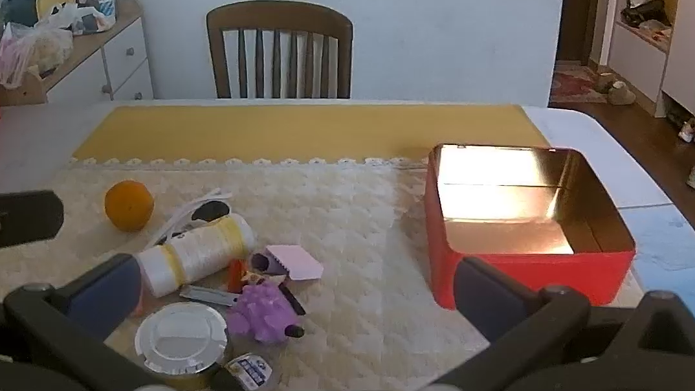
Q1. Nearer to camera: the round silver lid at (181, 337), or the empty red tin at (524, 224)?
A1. The round silver lid is in front.

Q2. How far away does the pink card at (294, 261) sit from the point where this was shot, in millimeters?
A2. Roughly 427 mm from the viewpoint.

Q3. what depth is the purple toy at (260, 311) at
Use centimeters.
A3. Close to 35.0 cm.

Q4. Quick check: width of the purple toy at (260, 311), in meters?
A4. I'd estimate 0.053 m.

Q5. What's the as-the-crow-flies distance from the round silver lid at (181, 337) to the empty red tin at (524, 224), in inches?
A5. I'd say 14.8 in.

